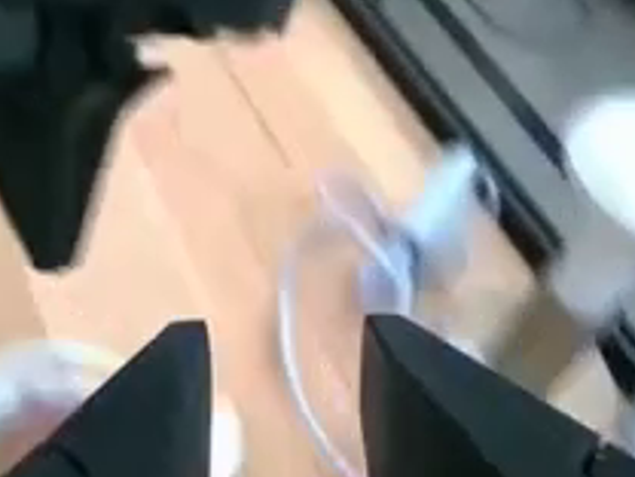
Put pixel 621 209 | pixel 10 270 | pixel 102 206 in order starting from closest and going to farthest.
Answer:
pixel 621 209, pixel 10 270, pixel 102 206

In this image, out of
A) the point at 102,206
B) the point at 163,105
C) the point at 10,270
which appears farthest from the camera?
the point at 163,105

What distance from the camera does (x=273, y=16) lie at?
30.8 centimetres

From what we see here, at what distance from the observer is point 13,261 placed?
1.662ft

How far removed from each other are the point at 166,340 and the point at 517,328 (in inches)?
17.74

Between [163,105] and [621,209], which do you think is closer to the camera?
[621,209]

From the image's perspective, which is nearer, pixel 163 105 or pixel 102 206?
pixel 102 206

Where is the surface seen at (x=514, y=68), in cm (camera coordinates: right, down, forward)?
(45.3, -40.1, 238.1)

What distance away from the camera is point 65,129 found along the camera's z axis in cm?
31.1

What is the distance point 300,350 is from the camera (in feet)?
1.74

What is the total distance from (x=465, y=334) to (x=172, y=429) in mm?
484

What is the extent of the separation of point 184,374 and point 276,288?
0.47 metres

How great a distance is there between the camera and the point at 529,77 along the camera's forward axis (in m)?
2.38

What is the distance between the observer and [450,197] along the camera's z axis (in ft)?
1.92

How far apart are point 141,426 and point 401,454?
1.05 inches

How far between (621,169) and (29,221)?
0.836 ft

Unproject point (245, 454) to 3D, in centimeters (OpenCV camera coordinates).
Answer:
(-3.6, 10.3, 47.9)

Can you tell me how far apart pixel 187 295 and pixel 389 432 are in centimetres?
44.2

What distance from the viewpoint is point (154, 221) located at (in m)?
0.56

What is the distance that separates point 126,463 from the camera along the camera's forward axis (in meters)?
0.07

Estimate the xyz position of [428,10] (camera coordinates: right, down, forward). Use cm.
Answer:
(26.5, -56.0, 245.1)

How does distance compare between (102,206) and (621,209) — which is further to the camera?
(102,206)

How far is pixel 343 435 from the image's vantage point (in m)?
0.50
